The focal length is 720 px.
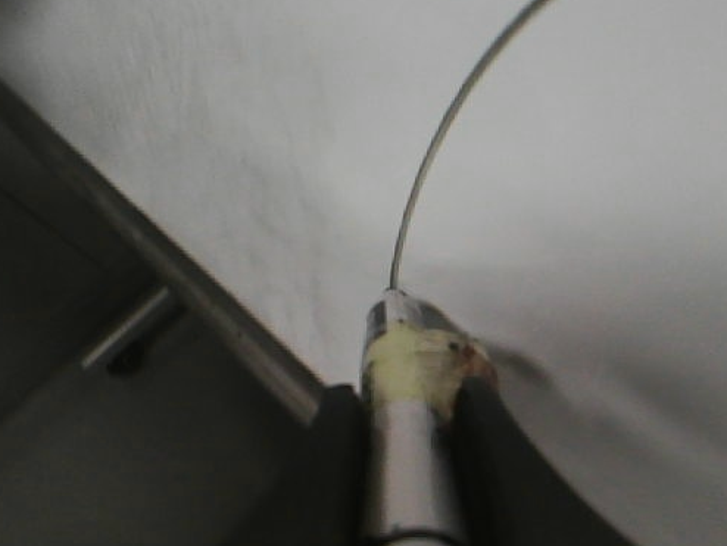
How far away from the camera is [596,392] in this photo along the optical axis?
16.6cm

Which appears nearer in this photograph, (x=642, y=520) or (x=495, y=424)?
(x=495, y=424)

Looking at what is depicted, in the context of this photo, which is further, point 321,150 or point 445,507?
point 321,150

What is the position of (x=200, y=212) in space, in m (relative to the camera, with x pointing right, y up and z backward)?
(-0.061, 0.023, -0.273)

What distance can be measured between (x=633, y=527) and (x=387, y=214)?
10.0 centimetres

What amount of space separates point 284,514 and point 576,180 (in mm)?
105

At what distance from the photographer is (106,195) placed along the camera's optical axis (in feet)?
1.053

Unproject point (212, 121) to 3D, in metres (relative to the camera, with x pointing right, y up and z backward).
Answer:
(-0.053, 0.053, -0.254)

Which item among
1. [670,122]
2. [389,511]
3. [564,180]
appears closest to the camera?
[389,511]

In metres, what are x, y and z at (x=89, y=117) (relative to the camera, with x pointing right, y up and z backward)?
(-0.120, 0.068, -0.323)

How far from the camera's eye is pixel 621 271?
0.504 feet

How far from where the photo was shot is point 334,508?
0.264ft

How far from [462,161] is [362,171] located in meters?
0.037

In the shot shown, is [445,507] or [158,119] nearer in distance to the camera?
[445,507]

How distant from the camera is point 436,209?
0.188 meters

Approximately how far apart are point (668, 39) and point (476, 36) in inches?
1.85

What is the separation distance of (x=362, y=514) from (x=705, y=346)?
0.090 meters

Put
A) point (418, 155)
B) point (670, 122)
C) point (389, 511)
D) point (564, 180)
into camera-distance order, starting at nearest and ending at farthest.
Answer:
point (389, 511) < point (670, 122) < point (564, 180) < point (418, 155)

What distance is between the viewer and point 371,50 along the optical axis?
192 mm

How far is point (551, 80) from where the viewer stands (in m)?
0.155

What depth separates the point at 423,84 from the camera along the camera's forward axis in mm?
182

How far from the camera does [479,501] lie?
8.5 cm

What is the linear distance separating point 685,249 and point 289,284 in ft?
0.444
